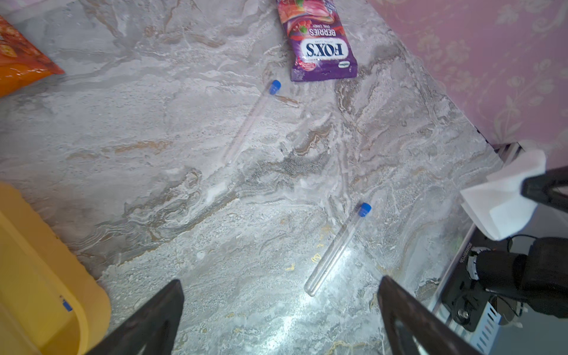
Q: From the fingertips, how far forward (along the gripper axis) is the purple candy bag at (319, 46)? Tell me briefly.
A: It's 345 mm.
Q: so is the purple candy bag at (319, 46) left of the tool tip or what
Yes or no?
A: No.
Q: The purple candy bag at (319, 46): how far above or below the gripper axis, as the wrist camera sees it? Tell me briefly.
A: Offset is 119 mm up.
